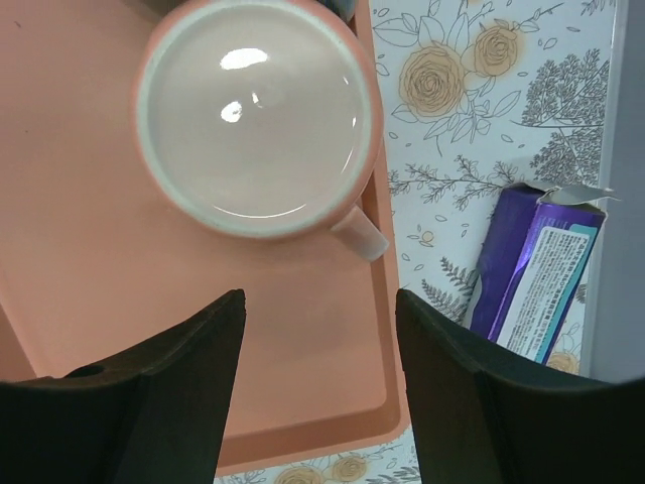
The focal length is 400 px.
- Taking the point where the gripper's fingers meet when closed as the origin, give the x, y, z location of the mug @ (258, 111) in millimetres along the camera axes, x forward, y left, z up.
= (-31, 18, 59)
